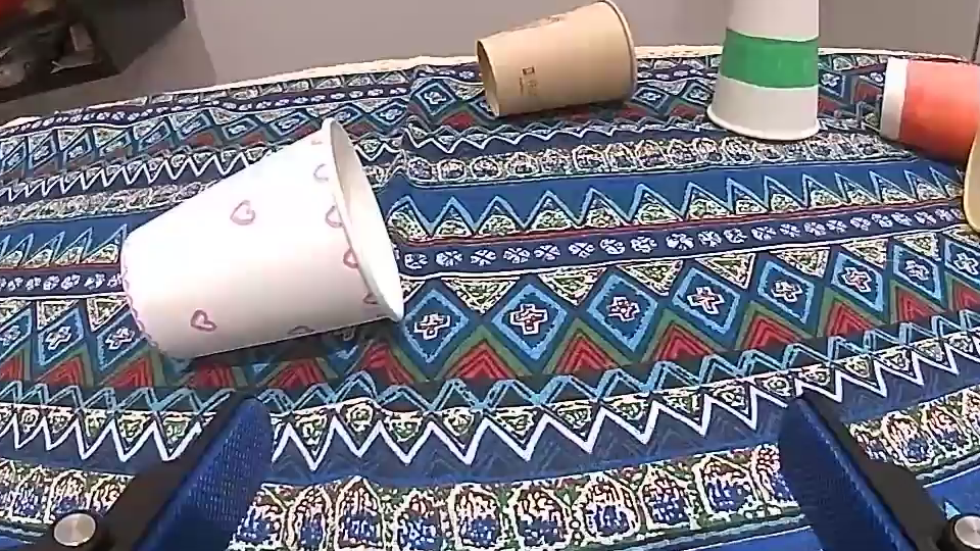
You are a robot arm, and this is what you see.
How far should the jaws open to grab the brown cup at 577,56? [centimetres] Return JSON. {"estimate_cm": 5.6}
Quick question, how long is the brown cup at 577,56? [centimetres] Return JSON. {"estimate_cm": 9.4}
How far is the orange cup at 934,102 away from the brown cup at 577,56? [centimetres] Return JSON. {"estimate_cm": 22.8}
